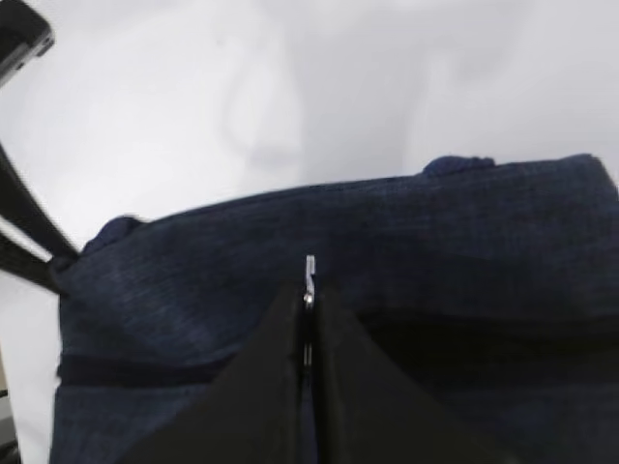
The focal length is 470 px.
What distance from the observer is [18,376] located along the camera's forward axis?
1.255ft

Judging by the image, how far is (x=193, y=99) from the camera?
409 mm

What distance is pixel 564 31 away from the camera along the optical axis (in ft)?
1.124

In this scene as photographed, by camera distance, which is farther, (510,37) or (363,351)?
(510,37)

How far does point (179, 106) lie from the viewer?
1.347 ft

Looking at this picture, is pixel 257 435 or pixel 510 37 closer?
pixel 257 435

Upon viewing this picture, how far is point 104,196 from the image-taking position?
405mm

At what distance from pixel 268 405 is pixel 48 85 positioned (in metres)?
0.487

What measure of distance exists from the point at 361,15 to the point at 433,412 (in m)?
0.374

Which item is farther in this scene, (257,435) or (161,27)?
(161,27)

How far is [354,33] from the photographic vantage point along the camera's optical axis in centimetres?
38.6

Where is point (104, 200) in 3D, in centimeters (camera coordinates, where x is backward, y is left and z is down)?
(-40.4, 17.5, -1.2)

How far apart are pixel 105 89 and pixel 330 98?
21.5cm

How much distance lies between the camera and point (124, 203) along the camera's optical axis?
398 millimetres

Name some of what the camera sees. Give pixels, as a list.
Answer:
- lunch bag [387,291]

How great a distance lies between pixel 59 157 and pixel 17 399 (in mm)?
206

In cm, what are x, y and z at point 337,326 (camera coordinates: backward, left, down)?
(-9.3, -0.5, 2.2)

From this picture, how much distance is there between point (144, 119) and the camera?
0.417 meters
